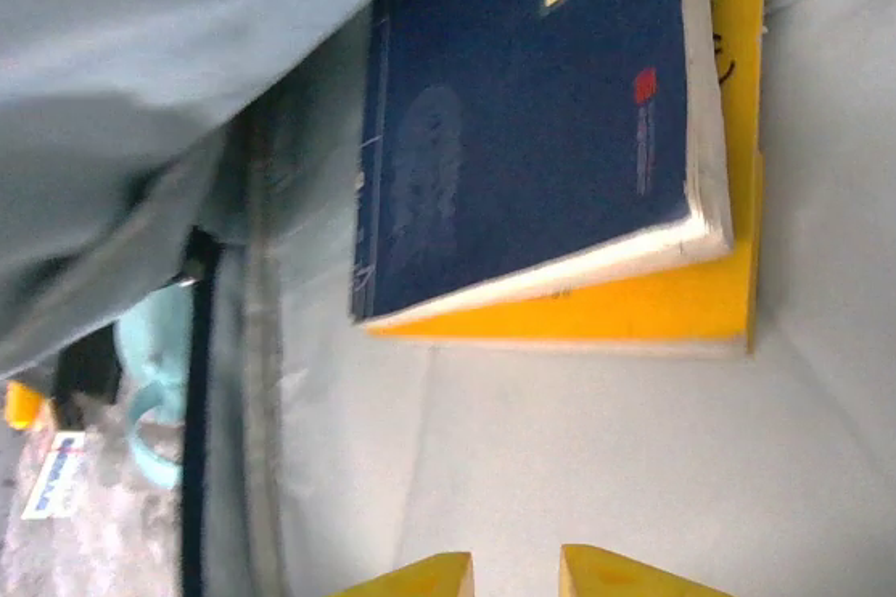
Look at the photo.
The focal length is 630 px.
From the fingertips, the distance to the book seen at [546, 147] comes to 115 millimeters.
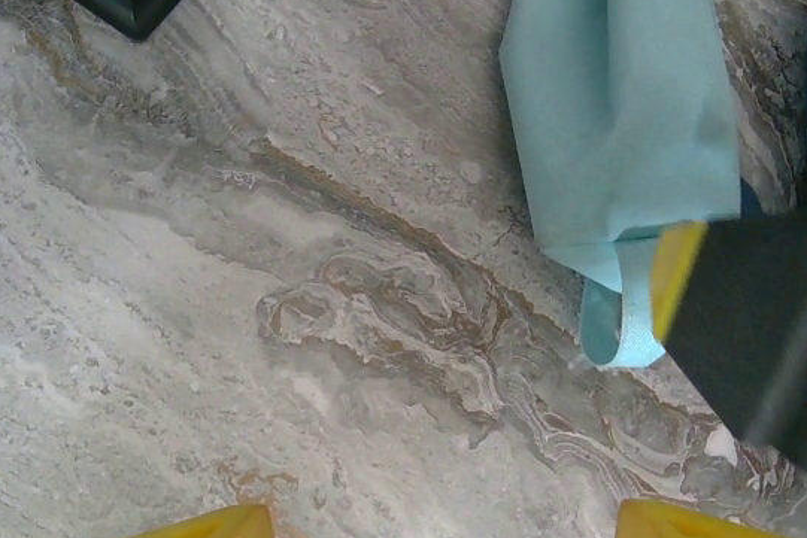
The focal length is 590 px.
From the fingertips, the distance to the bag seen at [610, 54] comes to 201 millimeters.
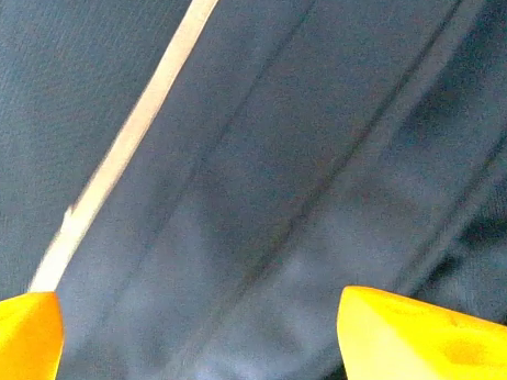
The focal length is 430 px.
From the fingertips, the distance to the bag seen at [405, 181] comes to 75 millimeters.
